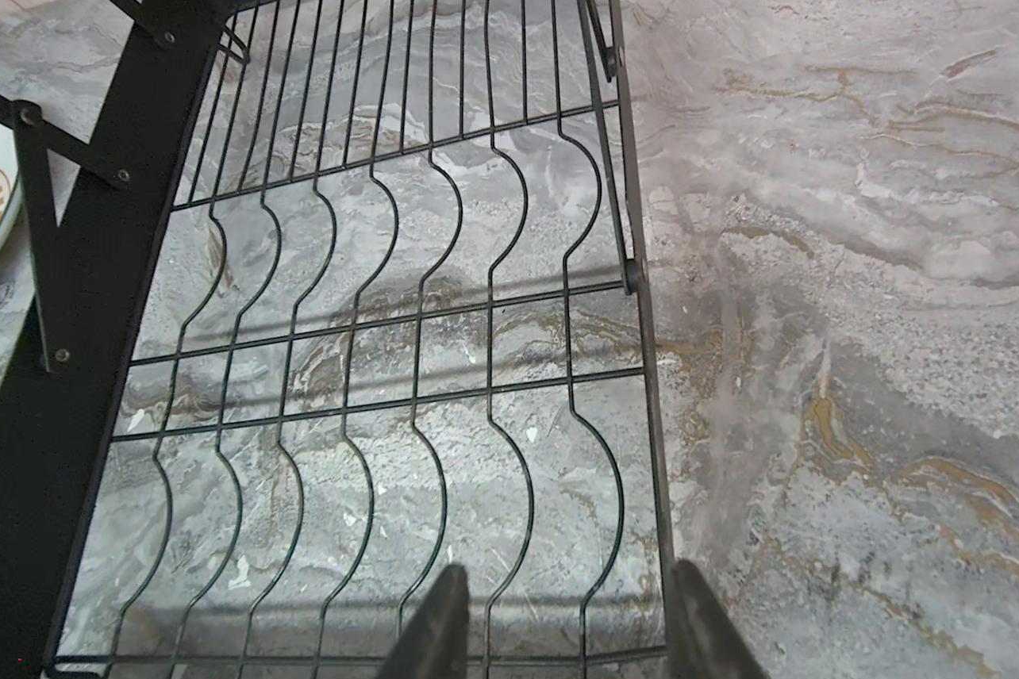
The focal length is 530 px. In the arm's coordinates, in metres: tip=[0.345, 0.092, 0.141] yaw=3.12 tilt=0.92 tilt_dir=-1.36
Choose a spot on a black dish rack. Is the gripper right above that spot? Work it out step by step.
Black dish rack: pixel (166, 553)
Going straight down, the gripper lands at: (652, 564)
Offset right in the picture ≈ -0.244 m
Offset up in the picture ≈ 0.004 m
Picture right, in the arm's axes = (cos(yaw), sin(yaw)) = (cos(3.12), sin(3.12)) = (-1.000, 0.022)
Picture up, in the arm's axes = (-sin(yaw), cos(yaw)) = (-0.022, -1.000)
Move = offset right × picture right + offset up × picture up = -0.244 × (-1.000, 0.022) + 0.004 × (-0.022, -1.000) = (0.244, -0.009) m
Goal = tip + move = (0.345, 0.092) + (0.244, -0.009) = (0.589, 0.083) m
Distance to move = √(0.244² + (-0.009)²) = 0.244 m
Lined up (within 0.02 m)? 0.244 ≥ 0.02, so no
